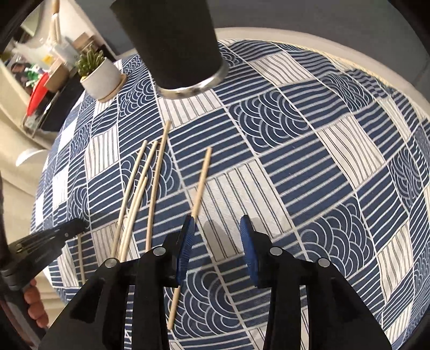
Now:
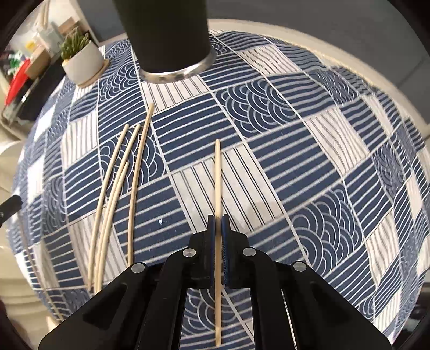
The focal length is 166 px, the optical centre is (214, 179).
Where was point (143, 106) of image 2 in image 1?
[160, 123]
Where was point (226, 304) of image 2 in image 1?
[232, 311]
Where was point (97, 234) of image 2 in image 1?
[118, 241]
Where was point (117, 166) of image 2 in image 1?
[137, 180]
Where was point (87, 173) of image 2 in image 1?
[109, 185]
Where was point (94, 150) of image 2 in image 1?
[116, 164]
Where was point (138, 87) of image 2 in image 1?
[154, 102]
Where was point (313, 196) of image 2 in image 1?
[323, 211]
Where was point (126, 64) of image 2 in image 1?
[143, 79]
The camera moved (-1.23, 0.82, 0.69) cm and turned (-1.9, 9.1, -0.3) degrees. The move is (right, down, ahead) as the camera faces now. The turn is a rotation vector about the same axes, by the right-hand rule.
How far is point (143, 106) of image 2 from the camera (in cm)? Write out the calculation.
In image 1: (160, 123)
Lens distortion: too large to triangulate
Depth ≈ 16.6 cm
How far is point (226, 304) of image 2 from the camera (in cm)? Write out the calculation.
In image 1: (232, 311)
Lens distortion: too large to triangulate
Depth ≈ 10.5 cm
